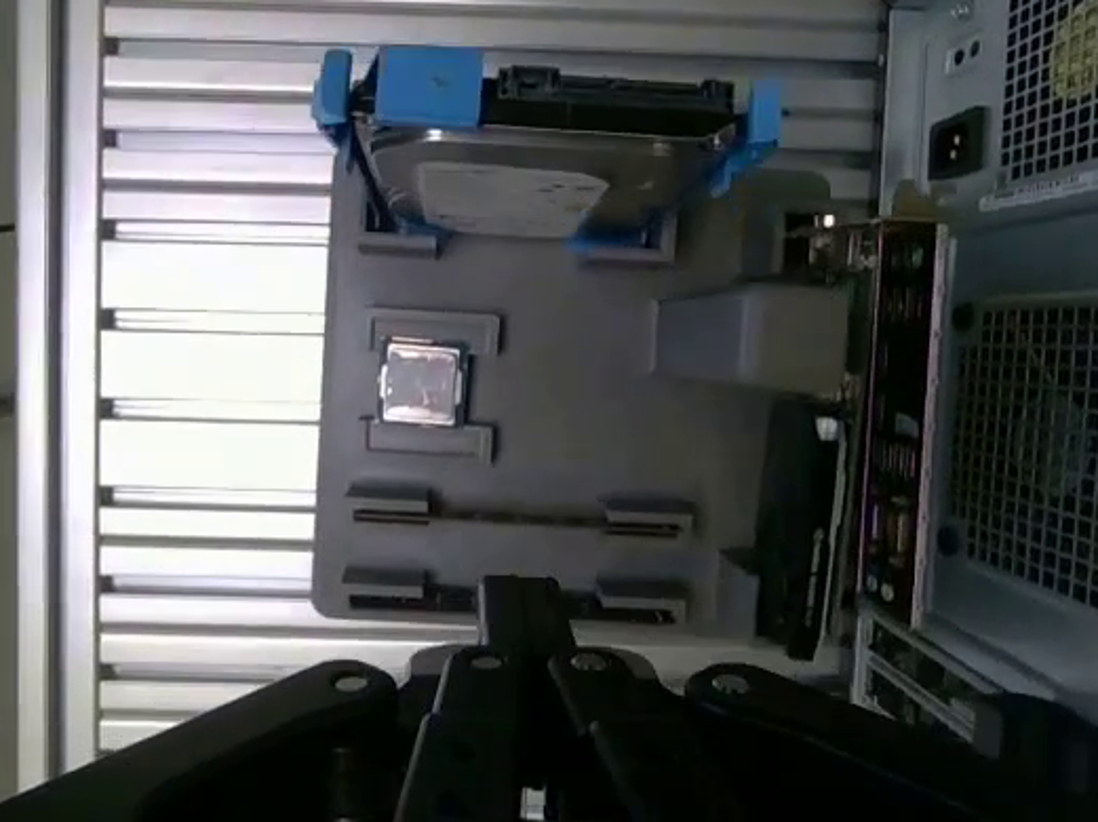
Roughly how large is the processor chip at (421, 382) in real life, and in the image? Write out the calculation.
Physical size ~ 3.5 cm
Endpoints: (418, 425), (425, 341)
Apparent size = sqrt((425 - 418)**2 + (425 - 341)**2) = 84 px
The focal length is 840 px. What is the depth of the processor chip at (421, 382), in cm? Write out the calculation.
Distance = focal length * physical size / apparent size = 840 * 3.5 / 84 = 35.0 cm
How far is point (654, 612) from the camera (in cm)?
35.0
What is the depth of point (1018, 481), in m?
0.27
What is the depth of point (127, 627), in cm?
37.3
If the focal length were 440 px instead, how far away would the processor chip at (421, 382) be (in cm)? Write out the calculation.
Distance = focal length * physical size / apparent size = 440 * 3.5 / 84 = 18.3 cm
